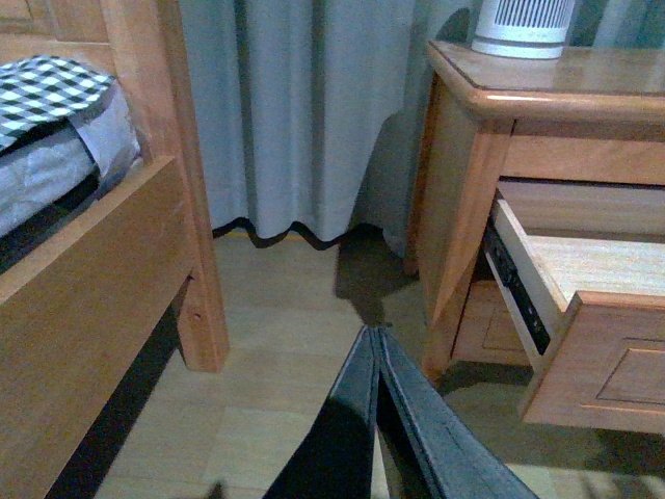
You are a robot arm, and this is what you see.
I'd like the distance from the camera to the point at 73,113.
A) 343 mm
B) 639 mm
A)
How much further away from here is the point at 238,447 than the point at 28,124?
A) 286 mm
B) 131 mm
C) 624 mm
A)
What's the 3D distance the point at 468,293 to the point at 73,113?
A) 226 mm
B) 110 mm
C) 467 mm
C)
